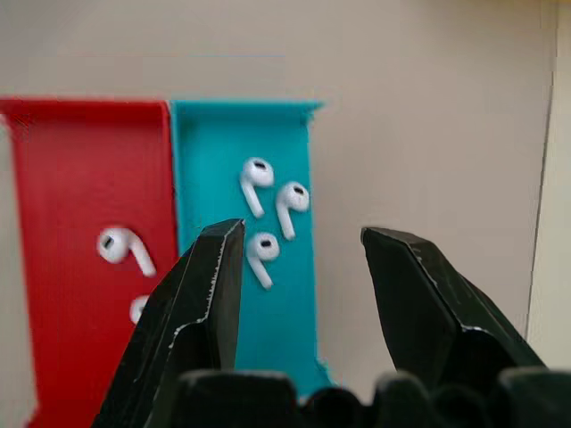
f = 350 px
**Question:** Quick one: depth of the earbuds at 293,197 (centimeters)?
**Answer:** It's about 18.5 centimeters away.

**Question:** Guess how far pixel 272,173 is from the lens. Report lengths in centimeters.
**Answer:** Estimated at 18.2 centimeters.

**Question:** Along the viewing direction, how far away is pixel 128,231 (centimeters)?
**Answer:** About 16.9 centimeters.

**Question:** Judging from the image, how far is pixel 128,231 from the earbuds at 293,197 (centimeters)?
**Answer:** About 8.4 centimeters apart.

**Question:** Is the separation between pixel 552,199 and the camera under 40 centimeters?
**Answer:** yes

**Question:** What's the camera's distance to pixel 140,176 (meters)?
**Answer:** I'd say 0.172 meters.

